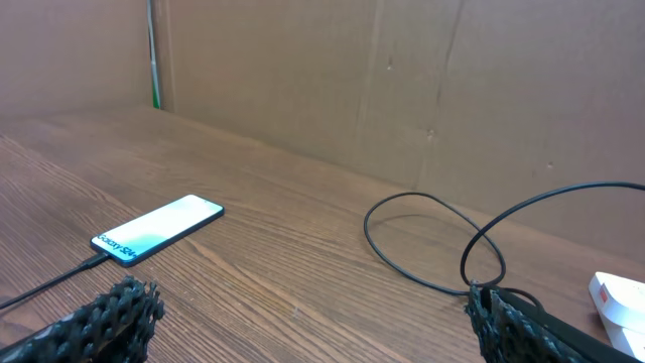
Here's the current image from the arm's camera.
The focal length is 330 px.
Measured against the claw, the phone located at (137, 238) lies left.
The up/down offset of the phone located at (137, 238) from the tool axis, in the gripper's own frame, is 6.3 inches down.
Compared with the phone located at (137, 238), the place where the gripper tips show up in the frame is lower.
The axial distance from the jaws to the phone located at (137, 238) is 10.3 inches.
